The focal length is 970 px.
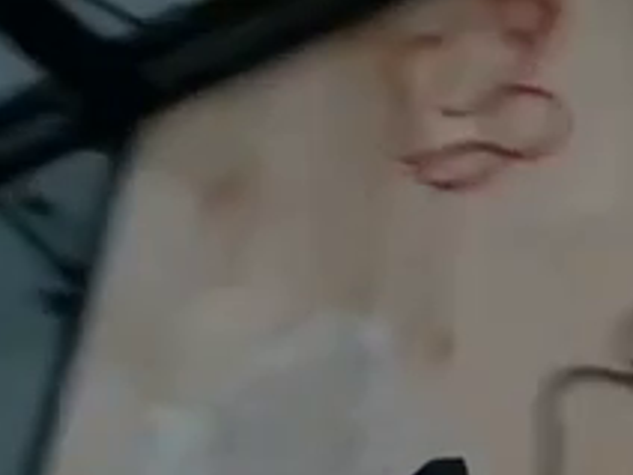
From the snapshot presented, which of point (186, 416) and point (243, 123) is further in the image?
point (243, 123)

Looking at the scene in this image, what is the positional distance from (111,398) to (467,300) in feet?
0.698

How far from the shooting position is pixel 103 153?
0.681m

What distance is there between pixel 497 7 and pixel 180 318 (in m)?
0.232

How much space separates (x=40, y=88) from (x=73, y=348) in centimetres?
22.7

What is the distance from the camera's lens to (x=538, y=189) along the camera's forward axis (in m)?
0.420

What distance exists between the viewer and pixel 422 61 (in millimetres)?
525

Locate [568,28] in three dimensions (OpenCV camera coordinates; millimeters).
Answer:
(123, -102, 468)

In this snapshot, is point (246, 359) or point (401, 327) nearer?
point (401, 327)

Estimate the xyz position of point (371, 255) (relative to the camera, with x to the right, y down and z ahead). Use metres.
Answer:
(0.027, 0.009, 0.464)

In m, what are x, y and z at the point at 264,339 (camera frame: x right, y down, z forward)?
(-0.023, 0.049, 0.477)

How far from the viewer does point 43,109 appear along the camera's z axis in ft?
2.376

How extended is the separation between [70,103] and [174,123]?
84mm

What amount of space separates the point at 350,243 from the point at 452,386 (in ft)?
0.371

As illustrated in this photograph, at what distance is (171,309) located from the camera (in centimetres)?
53.8

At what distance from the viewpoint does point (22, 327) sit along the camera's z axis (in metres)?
1.993

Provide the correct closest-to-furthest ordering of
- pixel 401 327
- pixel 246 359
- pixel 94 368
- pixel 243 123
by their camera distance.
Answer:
pixel 401 327
pixel 246 359
pixel 94 368
pixel 243 123

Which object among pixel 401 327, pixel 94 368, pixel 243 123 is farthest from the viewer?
pixel 243 123

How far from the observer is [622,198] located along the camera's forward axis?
38.9cm

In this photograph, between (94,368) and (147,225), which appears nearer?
(94,368)

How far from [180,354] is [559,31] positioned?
24.9 cm

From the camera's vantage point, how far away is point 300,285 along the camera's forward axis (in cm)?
48.5

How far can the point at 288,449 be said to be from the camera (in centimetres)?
42.6
